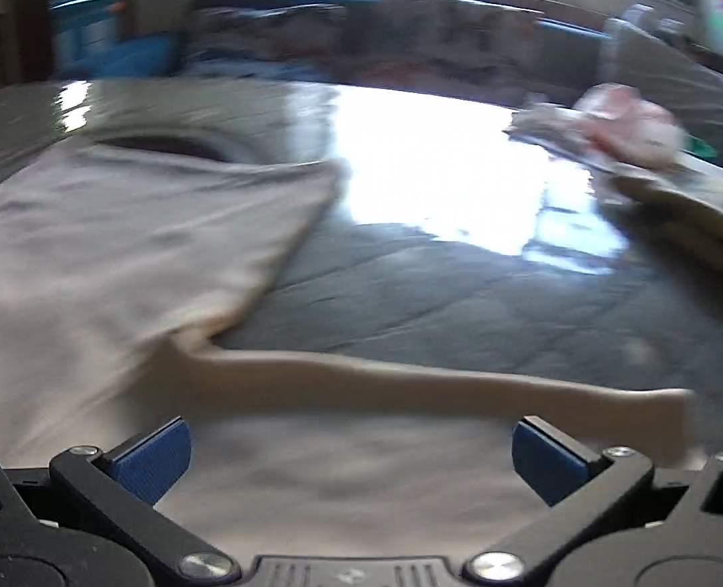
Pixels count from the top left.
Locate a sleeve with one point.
(419,380)
